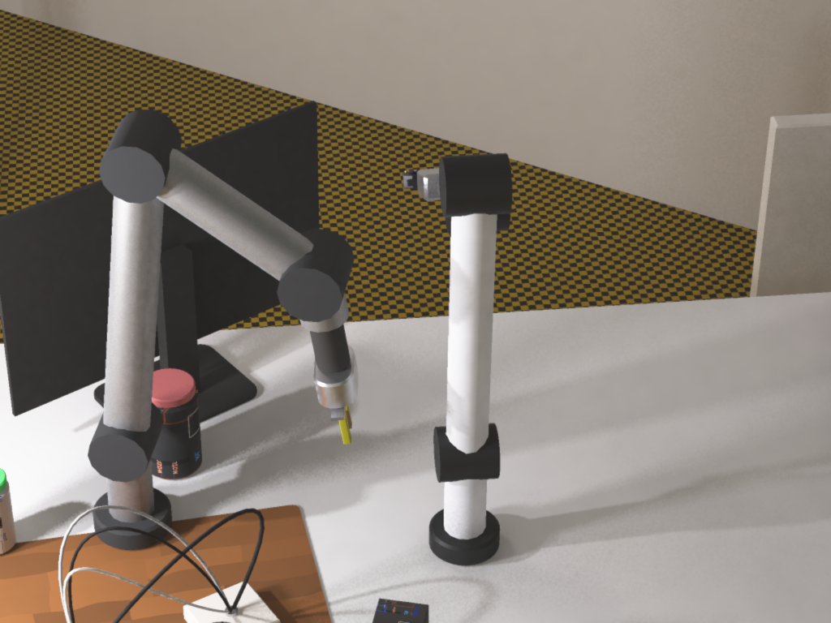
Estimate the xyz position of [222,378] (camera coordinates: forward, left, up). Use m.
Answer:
(3.594, 0.307, -0.107)

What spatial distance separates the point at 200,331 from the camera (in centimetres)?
353.5

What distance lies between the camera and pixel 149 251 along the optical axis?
2992 millimetres

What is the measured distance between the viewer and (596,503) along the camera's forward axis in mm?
3369

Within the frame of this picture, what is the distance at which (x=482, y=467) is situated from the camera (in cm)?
316.1

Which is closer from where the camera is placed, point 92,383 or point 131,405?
point 131,405

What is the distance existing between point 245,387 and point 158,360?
0.16 meters

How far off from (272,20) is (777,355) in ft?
7.09

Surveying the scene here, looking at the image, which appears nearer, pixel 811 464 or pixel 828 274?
pixel 811 464

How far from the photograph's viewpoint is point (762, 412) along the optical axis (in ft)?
11.65

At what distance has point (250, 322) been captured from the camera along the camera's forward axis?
4778 mm

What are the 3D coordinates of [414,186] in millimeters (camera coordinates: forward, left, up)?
(3377, 2, 187)

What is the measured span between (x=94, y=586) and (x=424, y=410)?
2.054ft

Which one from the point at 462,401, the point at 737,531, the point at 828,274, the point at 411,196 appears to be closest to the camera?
the point at 462,401

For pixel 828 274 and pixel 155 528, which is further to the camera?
pixel 828 274

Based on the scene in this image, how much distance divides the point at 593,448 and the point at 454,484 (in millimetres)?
356

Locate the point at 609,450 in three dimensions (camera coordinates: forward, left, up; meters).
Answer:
(3.470, -0.299, -0.214)

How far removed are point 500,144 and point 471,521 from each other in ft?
7.21

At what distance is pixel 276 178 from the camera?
11.413ft

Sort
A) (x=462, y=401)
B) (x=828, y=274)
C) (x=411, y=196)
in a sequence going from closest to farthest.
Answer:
(x=462, y=401)
(x=828, y=274)
(x=411, y=196)

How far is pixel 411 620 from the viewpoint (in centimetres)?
297.0

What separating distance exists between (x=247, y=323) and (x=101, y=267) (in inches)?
56.67

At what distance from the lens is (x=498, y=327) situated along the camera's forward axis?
146.80 inches
